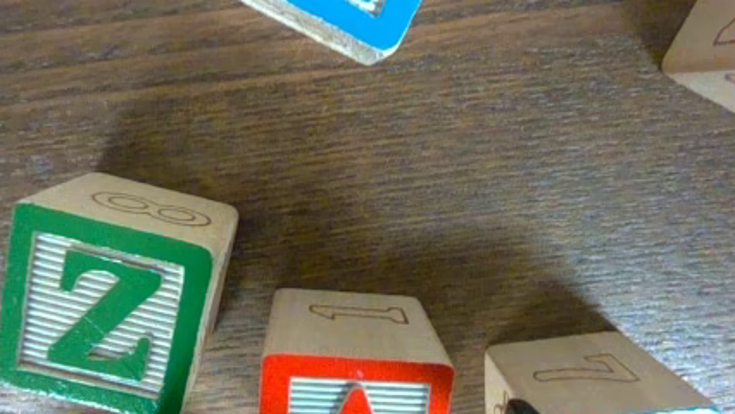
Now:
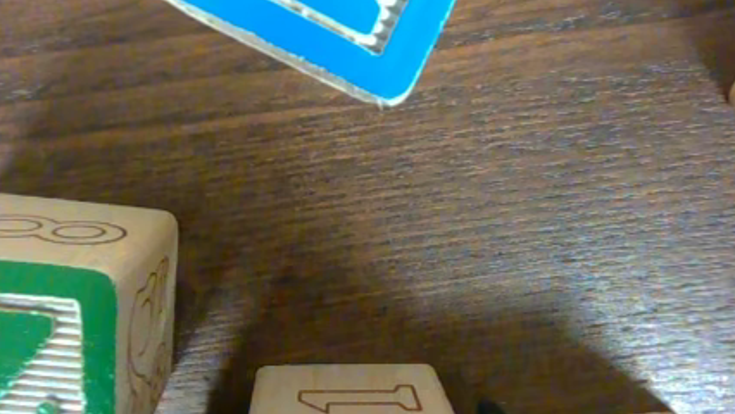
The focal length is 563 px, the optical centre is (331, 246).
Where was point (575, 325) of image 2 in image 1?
[538, 255]
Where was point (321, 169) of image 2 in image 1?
[331, 121]
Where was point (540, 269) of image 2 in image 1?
[509, 208]
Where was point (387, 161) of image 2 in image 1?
[384, 115]
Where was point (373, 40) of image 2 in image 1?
[372, 6]
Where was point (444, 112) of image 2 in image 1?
[430, 76]
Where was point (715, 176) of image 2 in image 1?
[652, 132]
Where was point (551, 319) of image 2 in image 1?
[518, 250]
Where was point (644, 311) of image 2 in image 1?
[595, 245]
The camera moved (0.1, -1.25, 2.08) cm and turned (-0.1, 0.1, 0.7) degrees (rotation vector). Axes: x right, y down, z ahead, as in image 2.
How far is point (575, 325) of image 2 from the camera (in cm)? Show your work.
Same point in image 1: (538, 255)
Lens distortion: small
Without the rotation = (538, 255) rotated by (0.1, -0.1, -0.7) degrees = (537, 251)
Shift in y = 251 - 325 = -74 px
Pixels from centre = 251 - 246 = 5 px
Depth = (focal length * move down - pixels from centre * move ahead) / shift = (563 * (-1.25) - 5 * 2.08) / (-74) = (-703.75 - 10.4) / (-74) = -714.15 / (-74) = 9.7 cm
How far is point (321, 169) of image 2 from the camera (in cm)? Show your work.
Same point in image 1: (331, 121)
Lens distortion: small
Without the rotation = (331, 121) rotated by (0.1, -0.1, -0.7) degrees = (328, 120)
Shift in y = 120 - 169 = -49 px
Pixels from centre = 120 - 246 = -126 px
Depth = (focal length * move down - pixels from centre * move ahead) / shift = (563 * (-1.25) - (-126) * 2.08) / (-49) = (-703.75 - (-262.08)) / (-49) = -441.67 / (-49) = 9.0 cm
